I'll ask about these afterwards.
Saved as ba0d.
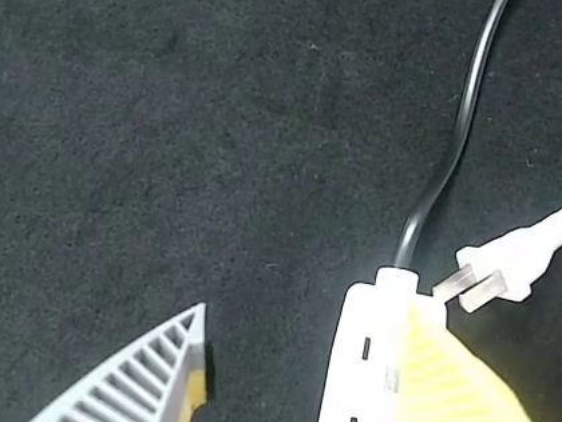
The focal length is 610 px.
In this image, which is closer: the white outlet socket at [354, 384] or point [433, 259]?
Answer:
The white outlet socket at [354, 384].
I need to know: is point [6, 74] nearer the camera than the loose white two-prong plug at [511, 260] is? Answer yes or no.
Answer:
No.
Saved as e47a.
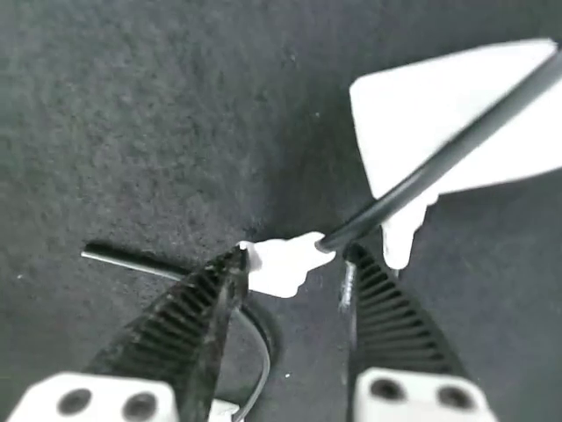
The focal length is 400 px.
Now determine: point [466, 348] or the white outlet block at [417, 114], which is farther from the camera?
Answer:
Point [466, 348].
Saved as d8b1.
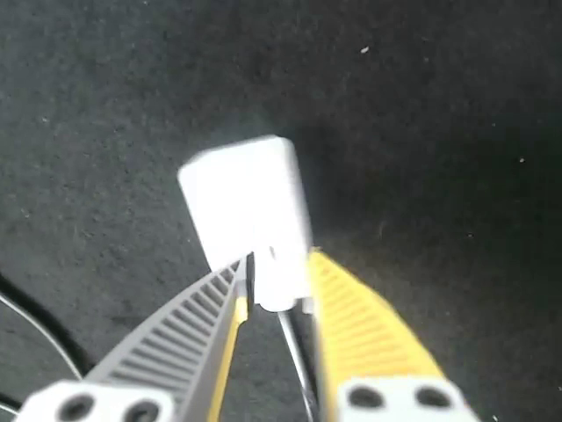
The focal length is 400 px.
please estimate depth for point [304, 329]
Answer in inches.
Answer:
5.8 in.
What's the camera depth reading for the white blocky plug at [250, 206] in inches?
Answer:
4.9 in.
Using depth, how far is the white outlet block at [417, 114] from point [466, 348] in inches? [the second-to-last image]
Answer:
4.8 in.
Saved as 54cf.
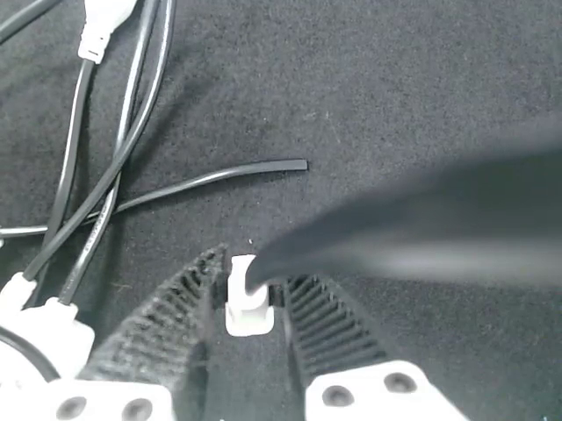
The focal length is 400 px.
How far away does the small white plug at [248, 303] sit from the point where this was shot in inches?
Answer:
4.7 in.
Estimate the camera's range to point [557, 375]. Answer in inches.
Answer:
6.1 in.
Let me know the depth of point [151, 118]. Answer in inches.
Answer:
6.8 in.
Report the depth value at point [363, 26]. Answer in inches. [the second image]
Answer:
3.8 in.
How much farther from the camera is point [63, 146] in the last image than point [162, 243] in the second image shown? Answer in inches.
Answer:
1.5 in.
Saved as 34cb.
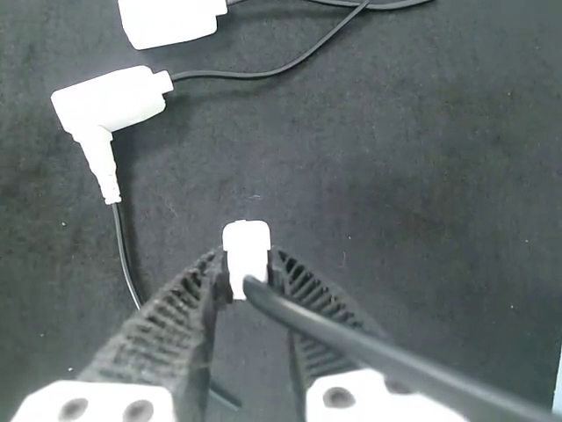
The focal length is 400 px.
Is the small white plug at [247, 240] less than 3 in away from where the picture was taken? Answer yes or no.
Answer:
No.
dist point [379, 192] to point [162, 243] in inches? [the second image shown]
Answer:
3.0 in.
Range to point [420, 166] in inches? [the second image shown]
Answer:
3.6 in.
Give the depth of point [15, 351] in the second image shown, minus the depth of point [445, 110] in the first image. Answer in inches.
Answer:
-1.6 in.
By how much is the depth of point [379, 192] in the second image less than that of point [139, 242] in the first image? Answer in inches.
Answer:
3.6 in.
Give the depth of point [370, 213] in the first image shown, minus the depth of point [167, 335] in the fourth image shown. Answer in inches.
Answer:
4.0 in.
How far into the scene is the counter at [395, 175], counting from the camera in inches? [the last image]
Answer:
8.9 in.
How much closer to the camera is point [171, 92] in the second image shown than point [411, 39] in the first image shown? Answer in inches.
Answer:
4.6 in.
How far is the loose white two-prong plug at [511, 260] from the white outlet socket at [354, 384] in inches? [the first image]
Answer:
2.3 in.
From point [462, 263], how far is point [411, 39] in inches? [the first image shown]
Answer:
3.3 in.
